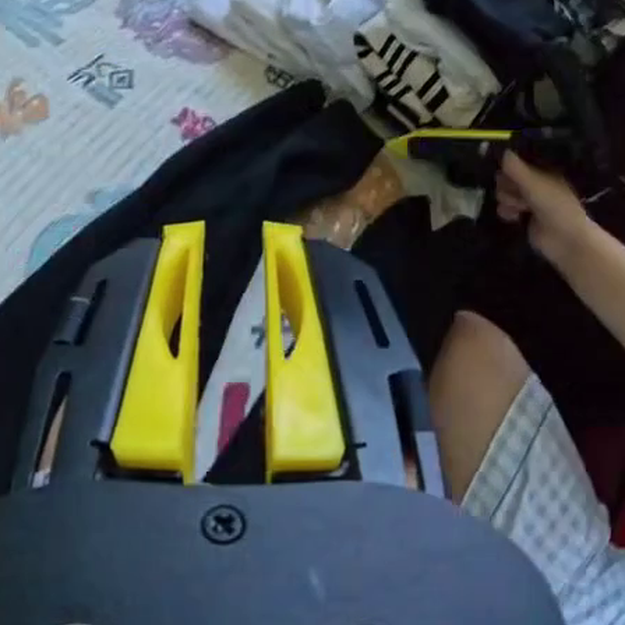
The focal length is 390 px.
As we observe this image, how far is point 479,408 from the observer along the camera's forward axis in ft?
1.54

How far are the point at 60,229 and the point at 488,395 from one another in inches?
20.10

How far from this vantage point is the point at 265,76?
18.62 inches

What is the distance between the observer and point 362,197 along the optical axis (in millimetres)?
500

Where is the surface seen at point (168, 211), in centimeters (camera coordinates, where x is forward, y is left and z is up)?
(35.7, 14.1, 9.7)

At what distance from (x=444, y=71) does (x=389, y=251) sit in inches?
9.95

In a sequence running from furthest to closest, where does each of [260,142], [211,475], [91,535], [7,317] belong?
[260,142] > [211,475] > [7,317] > [91,535]

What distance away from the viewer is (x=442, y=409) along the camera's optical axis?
1.620 ft

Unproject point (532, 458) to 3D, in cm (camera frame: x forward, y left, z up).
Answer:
(42.2, -25.9, -17.9)

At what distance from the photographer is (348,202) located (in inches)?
19.12

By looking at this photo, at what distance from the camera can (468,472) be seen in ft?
1.50

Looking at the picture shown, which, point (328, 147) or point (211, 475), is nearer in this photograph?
point (211, 475)

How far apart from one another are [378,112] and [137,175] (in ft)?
1.27

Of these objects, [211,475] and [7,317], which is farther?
[211,475]

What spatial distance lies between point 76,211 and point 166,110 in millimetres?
167

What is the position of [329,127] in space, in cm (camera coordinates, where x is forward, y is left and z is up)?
(46.9, -2.9, 23.5)

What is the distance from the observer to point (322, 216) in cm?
46.2

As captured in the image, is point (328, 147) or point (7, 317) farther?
point (328, 147)

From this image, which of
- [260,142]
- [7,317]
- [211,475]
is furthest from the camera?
[260,142]

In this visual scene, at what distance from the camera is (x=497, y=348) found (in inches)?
19.17

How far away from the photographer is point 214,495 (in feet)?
0.19

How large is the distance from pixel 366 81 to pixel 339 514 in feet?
1.83

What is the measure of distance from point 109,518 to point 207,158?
397 millimetres
